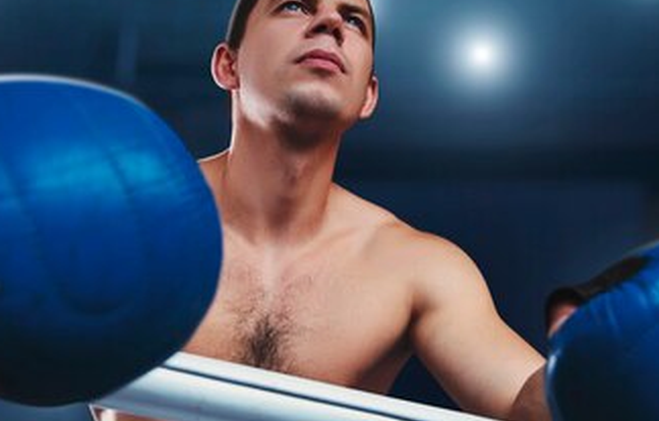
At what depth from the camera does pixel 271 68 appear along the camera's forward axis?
1294mm

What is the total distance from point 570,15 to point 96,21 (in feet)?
4.25

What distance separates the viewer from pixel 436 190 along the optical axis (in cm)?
269

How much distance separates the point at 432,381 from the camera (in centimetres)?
269

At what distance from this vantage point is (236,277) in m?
1.27

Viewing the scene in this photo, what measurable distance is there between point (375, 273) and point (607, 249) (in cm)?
159

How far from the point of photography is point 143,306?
543 millimetres

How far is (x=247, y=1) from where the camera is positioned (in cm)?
143

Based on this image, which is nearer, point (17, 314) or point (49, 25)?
point (17, 314)

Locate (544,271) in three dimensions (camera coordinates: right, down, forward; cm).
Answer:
(58, 16, 275)

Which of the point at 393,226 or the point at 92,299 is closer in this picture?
the point at 92,299

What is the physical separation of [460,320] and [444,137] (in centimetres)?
153

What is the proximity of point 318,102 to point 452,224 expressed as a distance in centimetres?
153

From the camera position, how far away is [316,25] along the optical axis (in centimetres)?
128

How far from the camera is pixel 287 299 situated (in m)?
1.25

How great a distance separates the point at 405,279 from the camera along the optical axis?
1266mm

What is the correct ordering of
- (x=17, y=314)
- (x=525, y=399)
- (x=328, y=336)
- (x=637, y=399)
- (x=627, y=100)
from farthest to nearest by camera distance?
(x=627, y=100) → (x=328, y=336) → (x=525, y=399) → (x=637, y=399) → (x=17, y=314)

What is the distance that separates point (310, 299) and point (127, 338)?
72 centimetres

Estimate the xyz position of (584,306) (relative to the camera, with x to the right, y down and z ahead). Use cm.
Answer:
(18, 7, 70)

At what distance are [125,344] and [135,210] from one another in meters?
0.07

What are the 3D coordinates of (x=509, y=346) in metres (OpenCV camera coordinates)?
(0.20, 0.15, 1.13)

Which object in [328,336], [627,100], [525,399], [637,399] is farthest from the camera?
[627,100]
